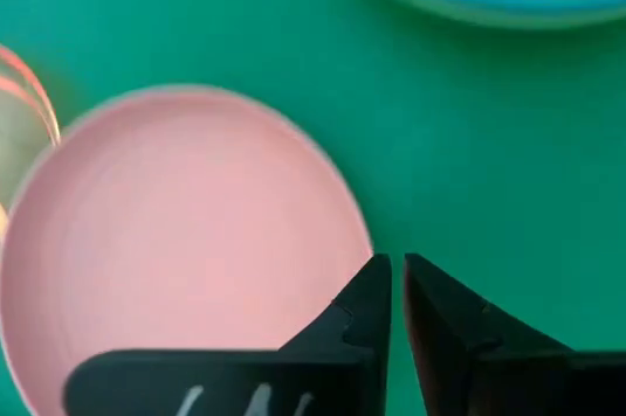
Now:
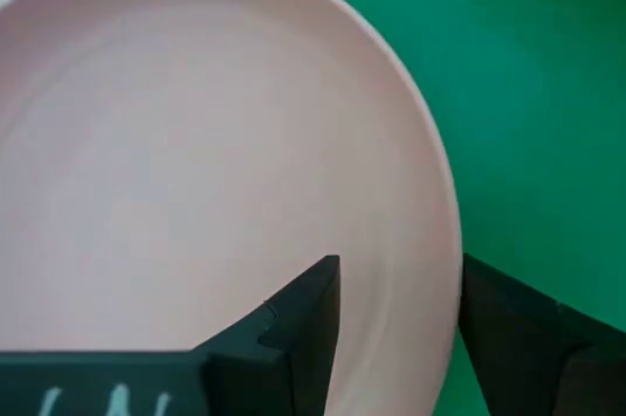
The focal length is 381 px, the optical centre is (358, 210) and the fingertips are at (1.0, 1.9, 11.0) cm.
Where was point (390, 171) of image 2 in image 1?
[331, 211]
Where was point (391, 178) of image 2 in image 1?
[333, 215]
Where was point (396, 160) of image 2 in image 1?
[333, 204]
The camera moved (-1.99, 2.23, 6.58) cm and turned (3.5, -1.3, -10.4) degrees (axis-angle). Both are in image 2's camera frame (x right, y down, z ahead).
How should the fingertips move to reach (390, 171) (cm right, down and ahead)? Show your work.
Same point in image 1: (331, 211)
Lens distortion: small
With the camera's turn undone = (331, 211) rotated by (-3.5, 1.3, 10.4) degrees = (338, 230)
Parallax in y = 230 - 171 = 59 px
Pixels from centre = 230 - 210 = 20 px
Depth = (focal length * move down - pixels from centre * move ahead) / parallax = (381 * 2.23 - 20 * 6.58) / 59 = (849.63 - 131.6) / 59 = 718.03 / 59 = 12.2 cm
Right of the camera = (x - centre x) * depth / focal length = (390 - 358) * 12.2 / 381 = 1.0 cm
Down from the camera = (y - centre y) * depth / focal length = (171 - 210) * 12.2 / 381 = -1.2 cm
Offset = (right, down, depth) - fingertips = (1.0, -1.2, 12.2) - (1.0, 1.9, 11.0) = (0.0, -3.1, 1.2) cm
Between the fingers? no
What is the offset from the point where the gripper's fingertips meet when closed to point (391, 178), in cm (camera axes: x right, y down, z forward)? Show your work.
Same point in image 1: (333, 215)
Lens distortion: small
With the camera's turn undone = (333, 215) rotated by (-3.5, 1.3, 10.4) degrees = (339, 234)
Parallax in y = 234 - 178 = 56 px
Pixels from centre = 234 - 210 = 24 px
Depth = (focal length * move down - pixels from centre * move ahead) / parallax = (381 * 2.23 - 24 * 6.58) / 56 = (849.63 - 157.92) / 56 = 691.71 / 56 = 12.4 cm
Right of the camera = (x - centre x) * depth / focal length = (391 - 358) * 12.4 / 381 = 1.1 cm
Down from the camera = (y - centre y) * depth / focal length = (178 - 210) * 12.4 / 381 = -1.0 cm
Offset = (right, down, depth) - fingertips = (1.1, -1.0, 12.4) - (1.0, 1.9, 11.0) = (0.1, -2.9, 1.4) cm
Between the fingers? no
